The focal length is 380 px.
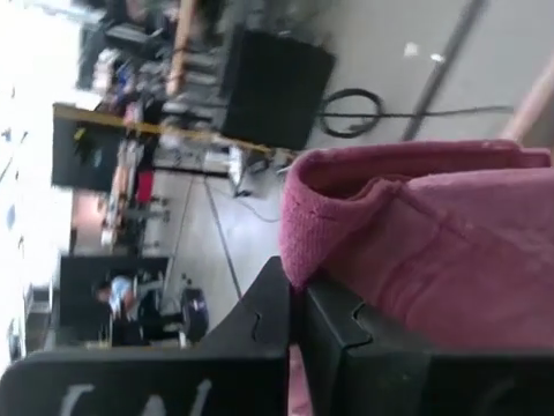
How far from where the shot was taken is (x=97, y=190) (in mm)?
2647

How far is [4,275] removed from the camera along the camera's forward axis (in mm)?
4167

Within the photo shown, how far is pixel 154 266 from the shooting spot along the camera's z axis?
472.5 cm

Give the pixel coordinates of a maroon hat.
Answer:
(440, 250)

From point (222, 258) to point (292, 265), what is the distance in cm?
340.6

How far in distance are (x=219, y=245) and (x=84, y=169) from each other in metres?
1.42

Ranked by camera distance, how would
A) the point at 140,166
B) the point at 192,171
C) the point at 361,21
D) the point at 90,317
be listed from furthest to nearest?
the point at 90,317, the point at 192,171, the point at 140,166, the point at 361,21

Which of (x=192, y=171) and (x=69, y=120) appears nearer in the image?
(x=69, y=120)

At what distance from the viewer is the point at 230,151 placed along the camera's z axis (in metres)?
3.05

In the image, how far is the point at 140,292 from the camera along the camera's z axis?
443.2 centimetres

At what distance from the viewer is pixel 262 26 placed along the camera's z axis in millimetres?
2599

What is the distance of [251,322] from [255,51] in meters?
2.16

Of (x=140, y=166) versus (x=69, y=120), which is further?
(x=140, y=166)

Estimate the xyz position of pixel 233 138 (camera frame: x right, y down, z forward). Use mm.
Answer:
(-259, -413, 2206)

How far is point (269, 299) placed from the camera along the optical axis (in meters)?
0.08

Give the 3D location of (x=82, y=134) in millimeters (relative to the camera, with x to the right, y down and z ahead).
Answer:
(-1271, -479, 2370)

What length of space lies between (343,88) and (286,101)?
33.0cm

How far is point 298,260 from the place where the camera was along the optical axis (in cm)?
9.2
